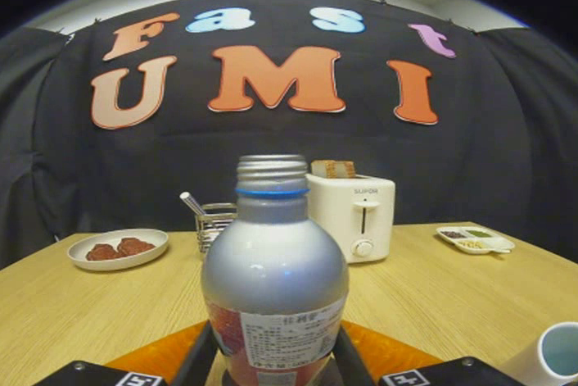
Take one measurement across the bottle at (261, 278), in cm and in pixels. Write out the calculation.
Actual size ≈ 5.8 cm
Endpoints: (201, 278), (347, 278)
Size in the image = 347 − 201 = 146 px
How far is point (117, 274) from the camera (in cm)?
37.4
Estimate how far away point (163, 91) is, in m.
0.581
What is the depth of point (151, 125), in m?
0.618
